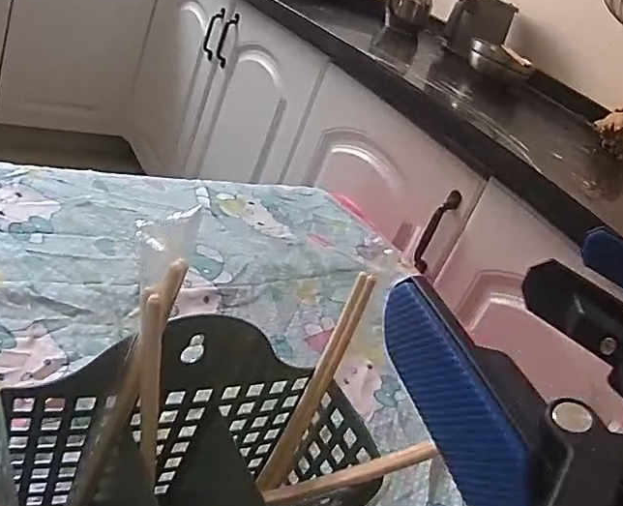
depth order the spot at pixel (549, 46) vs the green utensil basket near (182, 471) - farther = The spot at pixel (549, 46).
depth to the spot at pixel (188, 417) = 300 millimeters.
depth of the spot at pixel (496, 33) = 1220 millimeters.
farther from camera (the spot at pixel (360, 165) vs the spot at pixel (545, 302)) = The spot at pixel (360, 165).
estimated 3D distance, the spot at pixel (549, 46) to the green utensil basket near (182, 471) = 1222 millimeters.
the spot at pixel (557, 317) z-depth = 186 millimeters.
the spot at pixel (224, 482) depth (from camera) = 283 millimeters.
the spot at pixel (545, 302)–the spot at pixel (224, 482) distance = 177 millimeters.
